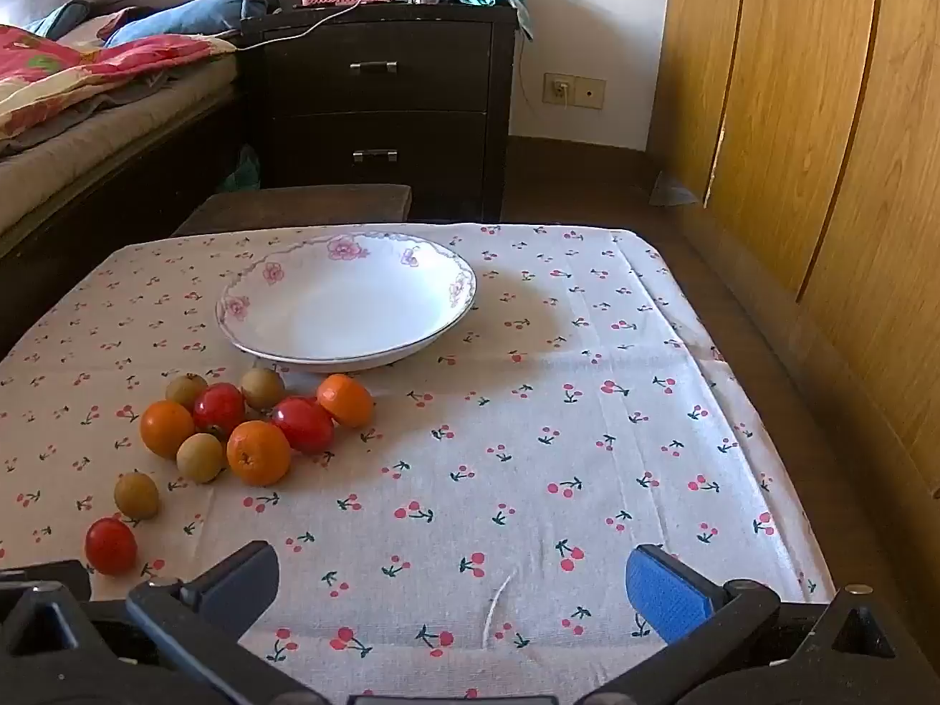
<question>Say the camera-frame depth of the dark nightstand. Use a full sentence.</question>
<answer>The z-distance from the camera to the dark nightstand is 895 mm.</answer>
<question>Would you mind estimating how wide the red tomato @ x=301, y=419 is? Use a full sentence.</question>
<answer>The red tomato @ x=301, y=419 measures 25 mm across.</answer>
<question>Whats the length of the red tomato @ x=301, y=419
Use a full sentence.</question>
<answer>Taking its longest dimension, the red tomato @ x=301, y=419 measures about 36 mm.</answer>
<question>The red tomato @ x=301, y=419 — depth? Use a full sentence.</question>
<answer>The z-distance from the camera to the red tomato @ x=301, y=419 is 277 mm.</answer>
